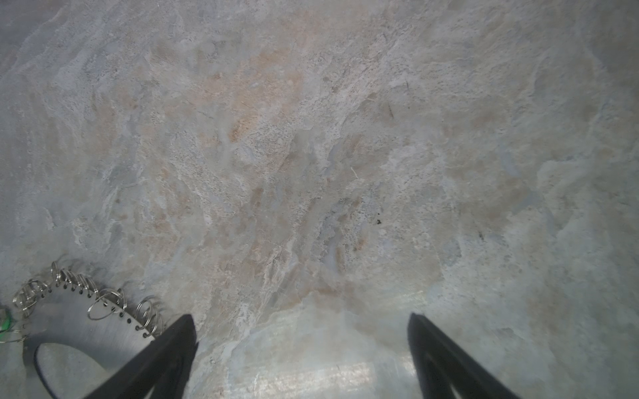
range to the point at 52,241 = 0.231 meters.
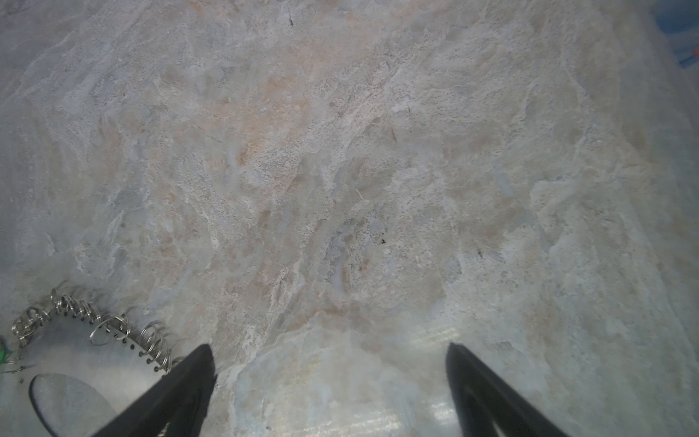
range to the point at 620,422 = 0.176 meters.
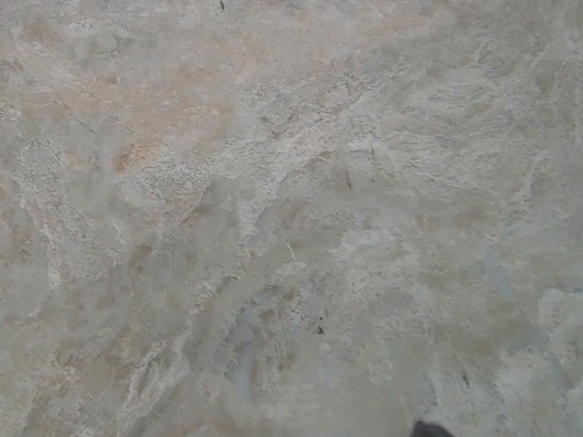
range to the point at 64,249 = 0.254 meters.
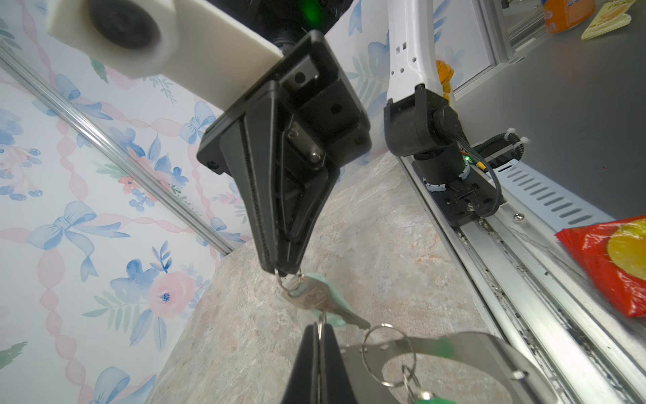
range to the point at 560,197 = 0.253 meters.
